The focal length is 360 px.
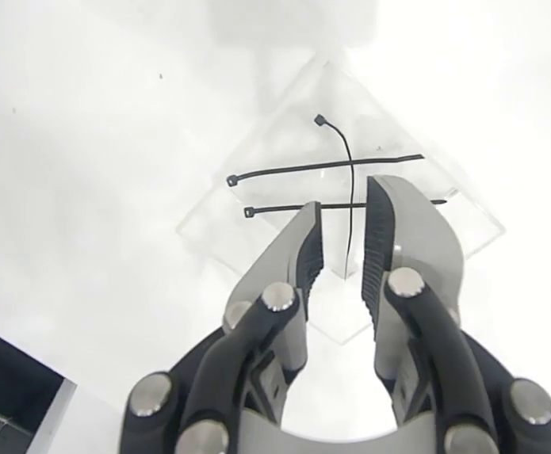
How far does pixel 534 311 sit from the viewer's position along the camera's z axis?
185 millimetres

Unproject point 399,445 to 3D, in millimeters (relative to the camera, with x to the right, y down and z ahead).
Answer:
(22, 38, 61)

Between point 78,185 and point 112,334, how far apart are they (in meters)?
0.113

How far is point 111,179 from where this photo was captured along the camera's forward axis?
0.649 feet

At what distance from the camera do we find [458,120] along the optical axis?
14.0cm

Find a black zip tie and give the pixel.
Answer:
[348, 158]

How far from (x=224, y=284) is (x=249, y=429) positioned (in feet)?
0.520

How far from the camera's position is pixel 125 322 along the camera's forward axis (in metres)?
0.259

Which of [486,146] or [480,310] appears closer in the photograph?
[486,146]

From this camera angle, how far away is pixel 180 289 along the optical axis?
23.3cm

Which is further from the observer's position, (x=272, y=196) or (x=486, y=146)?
(x=272, y=196)

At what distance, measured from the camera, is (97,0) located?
0.495ft

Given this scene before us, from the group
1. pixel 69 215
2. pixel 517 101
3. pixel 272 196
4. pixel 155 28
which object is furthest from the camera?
pixel 69 215

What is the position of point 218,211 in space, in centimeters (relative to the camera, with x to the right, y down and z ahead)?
(-2.8, -0.9, 19.5)

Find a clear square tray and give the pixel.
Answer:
[285, 131]

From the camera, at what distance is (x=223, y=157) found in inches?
6.95

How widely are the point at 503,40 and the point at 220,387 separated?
5.95 inches

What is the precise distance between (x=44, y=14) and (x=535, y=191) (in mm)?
229

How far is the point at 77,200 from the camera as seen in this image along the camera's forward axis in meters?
0.210
